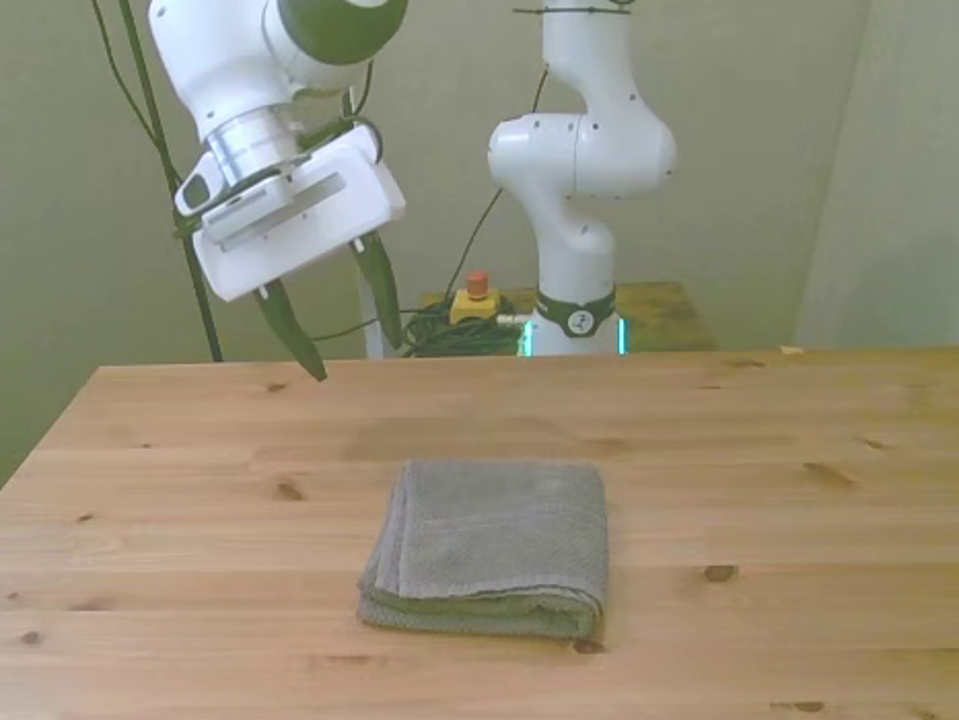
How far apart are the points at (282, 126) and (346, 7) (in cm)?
10.9
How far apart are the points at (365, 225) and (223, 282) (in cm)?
15.5
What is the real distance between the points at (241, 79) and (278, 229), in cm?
12.1
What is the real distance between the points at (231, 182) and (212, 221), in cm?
5.2
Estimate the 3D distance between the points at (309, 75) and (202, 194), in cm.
13.6
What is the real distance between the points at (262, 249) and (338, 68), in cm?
16.4
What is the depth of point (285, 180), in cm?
68.0
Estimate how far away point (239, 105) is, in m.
0.655
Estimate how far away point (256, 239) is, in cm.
71.2
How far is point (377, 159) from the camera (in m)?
0.675
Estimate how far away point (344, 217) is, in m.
0.676
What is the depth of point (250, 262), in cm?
72.1
